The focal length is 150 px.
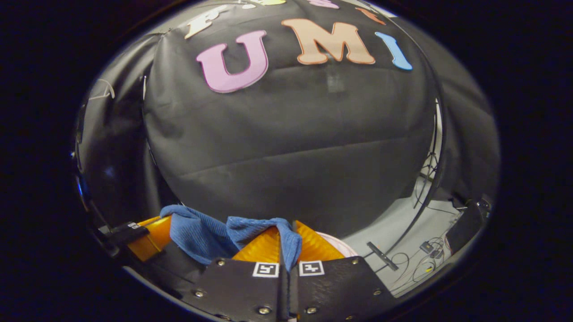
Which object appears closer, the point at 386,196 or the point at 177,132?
the point at 177,132

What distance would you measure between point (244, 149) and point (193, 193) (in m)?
0.357

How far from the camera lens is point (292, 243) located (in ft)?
0.303

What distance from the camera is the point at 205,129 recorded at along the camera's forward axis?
0.483 meters

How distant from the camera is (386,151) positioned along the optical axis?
0.524m

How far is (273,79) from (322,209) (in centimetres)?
65.6

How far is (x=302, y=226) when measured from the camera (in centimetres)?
12.7

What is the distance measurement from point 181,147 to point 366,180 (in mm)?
821

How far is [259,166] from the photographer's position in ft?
1.753

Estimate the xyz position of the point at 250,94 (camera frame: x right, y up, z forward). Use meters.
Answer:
(-0.127, 0.280, 0.433)

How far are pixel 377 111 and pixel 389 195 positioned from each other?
53.1 centimetres

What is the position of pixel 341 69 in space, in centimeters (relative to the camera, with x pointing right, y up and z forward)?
(19.9, 39.9, 38.9)

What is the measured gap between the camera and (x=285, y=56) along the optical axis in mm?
365

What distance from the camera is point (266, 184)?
22.29 inches

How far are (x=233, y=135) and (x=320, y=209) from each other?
532mm

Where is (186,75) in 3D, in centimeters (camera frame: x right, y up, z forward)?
(-42.5, 42.5, 37.0)

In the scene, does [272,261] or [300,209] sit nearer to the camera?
[272,261]

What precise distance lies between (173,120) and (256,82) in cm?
37.5

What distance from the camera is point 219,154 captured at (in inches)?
20.12

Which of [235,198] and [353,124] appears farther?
[235,198]

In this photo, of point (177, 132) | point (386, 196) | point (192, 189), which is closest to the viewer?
point (177, 132)

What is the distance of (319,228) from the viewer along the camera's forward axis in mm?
697

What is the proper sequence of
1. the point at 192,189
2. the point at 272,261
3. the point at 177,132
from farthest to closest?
the point at 192,189 → the point at 177,132 → the point at 272,261
